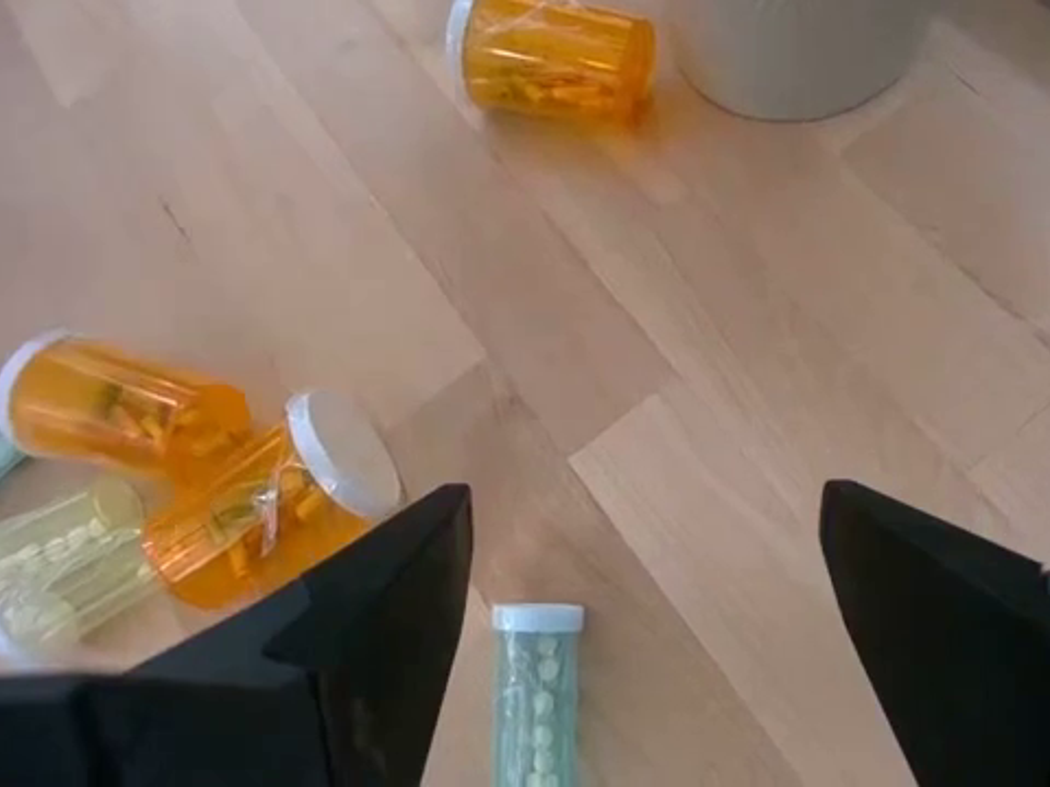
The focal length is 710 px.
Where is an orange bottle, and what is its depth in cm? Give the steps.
Pixel: (300, 490)
Edge pixels: (177, 593), (372, 428)
Size in pixels = √((372 − 177)² + (593 − 428)²) = 255 px
True size ≈ 7.7 cm
Depth = focal length × true size / size in pixels = 710 × 7.7 / 255 = 21.4 cm
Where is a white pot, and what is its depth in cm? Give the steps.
Pixel: (786, 57)
Edge pixels: (679, 60), (908, 60)
Size in pixels = 908 − 679 = 229 px
True size ≈ 7.9 cm
Depth = focal length × true size / size in pixels = 710 × 7.9 / 229 = 24.5 cm
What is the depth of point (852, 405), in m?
0.222
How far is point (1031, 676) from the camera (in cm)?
6.3
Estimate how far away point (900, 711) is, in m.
0.085
